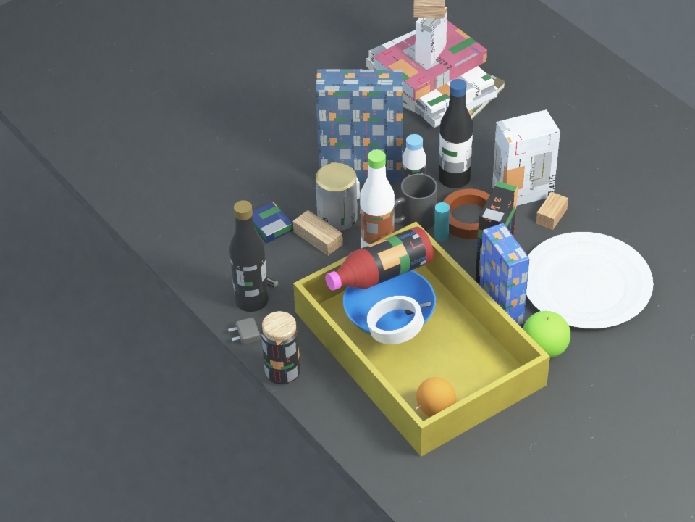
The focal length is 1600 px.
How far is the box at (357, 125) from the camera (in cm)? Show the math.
Physical size ≈ 15.5 cm
Edge pixels: (317, 125), (401, 126)
Size in pixels = √((401 - 317)² + (126 - 125)²) = 84 px
Distance = focal length · physical size / size in pixels = 1600 · 15.5 / 84 = 295.2 cm
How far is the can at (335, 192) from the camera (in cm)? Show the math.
Physical size ≈ 12.2 cm
Edge pixels: (335, 163), (337, 229)
Size in pixels = √((337 - 335)² + (229 - 163)²) = 66 px
Distance = focal length · physical size / size in pixels = 1600 · 12.2 / 66 = 295.8 cm
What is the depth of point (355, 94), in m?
2.882
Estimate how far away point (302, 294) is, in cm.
275.1
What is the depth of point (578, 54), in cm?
328.8
